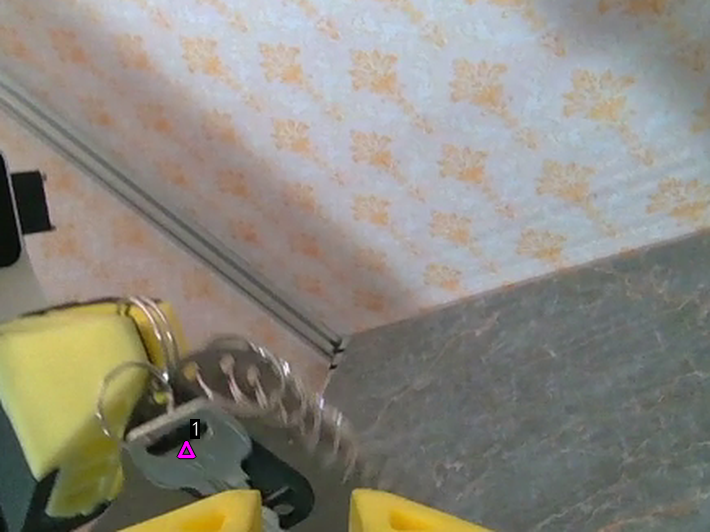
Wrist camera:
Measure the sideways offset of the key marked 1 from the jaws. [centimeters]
left: 2.7 cm

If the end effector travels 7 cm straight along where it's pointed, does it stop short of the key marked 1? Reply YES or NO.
NO

